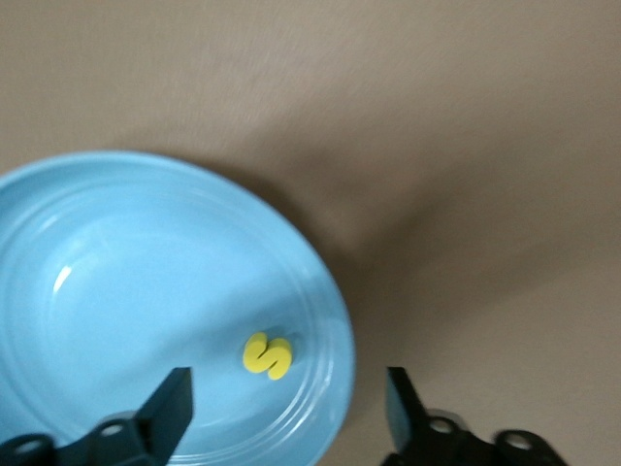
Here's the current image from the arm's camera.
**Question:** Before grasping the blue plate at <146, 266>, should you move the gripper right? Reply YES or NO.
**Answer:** NO.

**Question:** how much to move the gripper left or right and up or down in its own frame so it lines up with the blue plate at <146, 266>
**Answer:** Left by 0.071 m / up by 0.047 m.

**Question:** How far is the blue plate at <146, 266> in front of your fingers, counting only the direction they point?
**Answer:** Approx. 0.021 m.

